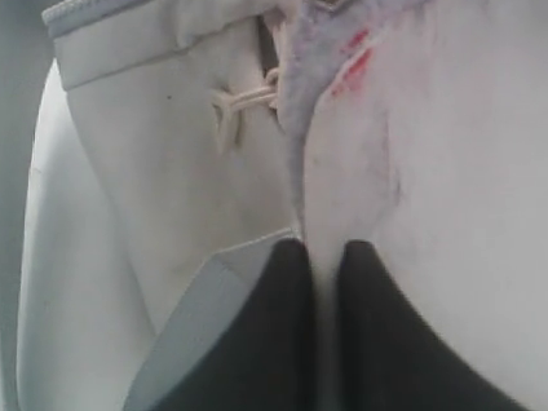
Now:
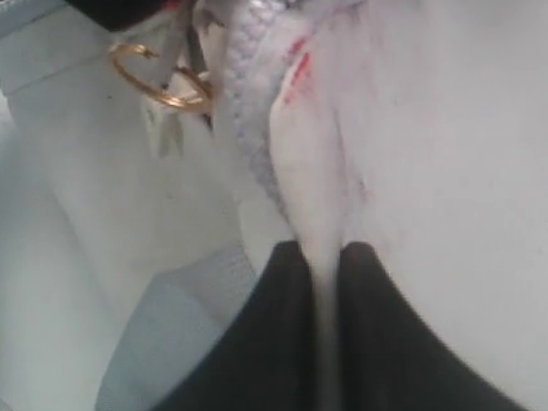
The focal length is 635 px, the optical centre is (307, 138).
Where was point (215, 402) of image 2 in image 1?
on the gripper
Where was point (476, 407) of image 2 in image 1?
on the gripper
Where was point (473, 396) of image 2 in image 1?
on the gripper
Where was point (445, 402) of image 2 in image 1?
on the gripper
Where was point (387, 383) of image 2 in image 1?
on the gripper
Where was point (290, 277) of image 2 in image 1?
on the gripper
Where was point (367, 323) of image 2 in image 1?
on the gripper
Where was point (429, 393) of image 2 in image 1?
on the gripper
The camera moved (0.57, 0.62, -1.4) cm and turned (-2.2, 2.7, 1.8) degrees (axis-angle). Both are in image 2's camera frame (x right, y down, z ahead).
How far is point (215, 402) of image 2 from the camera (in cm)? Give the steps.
Same point in image 1: it moves with the camera, so can't triangulate
Estimated depth: about 7.0 cm
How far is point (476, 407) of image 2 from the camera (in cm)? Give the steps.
Same point in image 1: it moves with the camera, so can't triangulate
Estimated depth: about 6.8 cm
